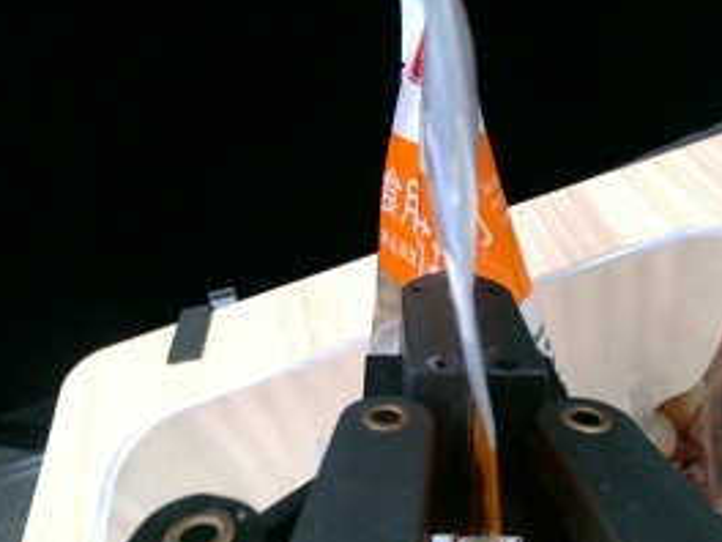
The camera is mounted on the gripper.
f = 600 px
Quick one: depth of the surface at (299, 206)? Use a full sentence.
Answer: The estimated depth of the surface at (299, 206) from the camera is 0.897m.
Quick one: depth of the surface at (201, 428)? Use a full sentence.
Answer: The estimated depth of the surface at (201, 428) from the camera is 0.215m.
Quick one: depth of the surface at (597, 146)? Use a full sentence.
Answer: The estimated depth of the surface at (597, 146) from the camera is 0.893m.
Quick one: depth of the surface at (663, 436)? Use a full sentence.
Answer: The estimated depth of the surface at (663, 436) from the camera is 0.241m.
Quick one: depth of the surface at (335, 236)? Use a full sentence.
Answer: The estimated depth of the surface at (335, 236) from the camera is 0.940m.
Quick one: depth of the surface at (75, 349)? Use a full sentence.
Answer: The estimated depth of the surface at (75, 349) from the camera is 1.036m.
